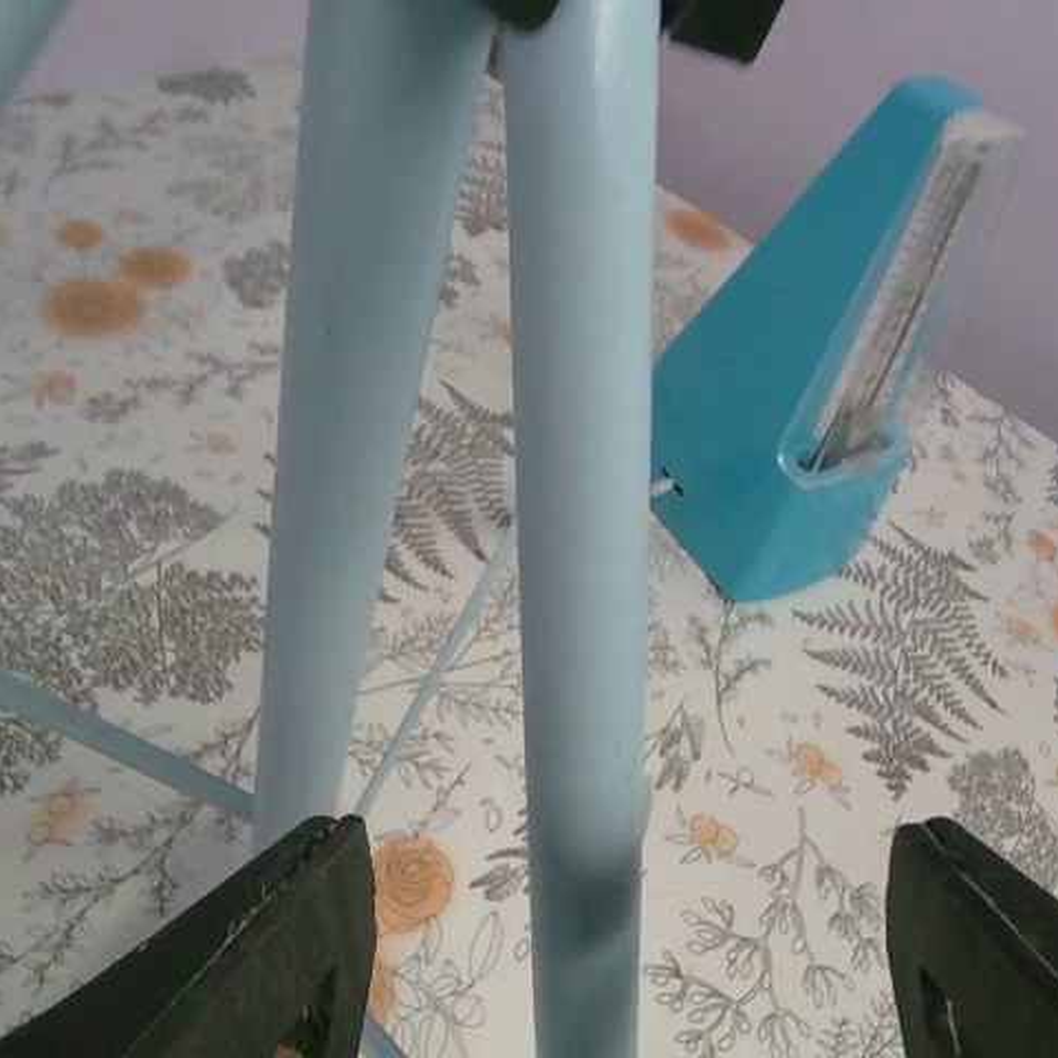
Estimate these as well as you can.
The blue metronome seen at 803,362 is approximately 3.8 in in width.
The estimate for the length of the blue metronome seen at 803,362 is 8.1 in.
The camera sees the blue metronome seen at 803,362 at a depth of 14.1 in.
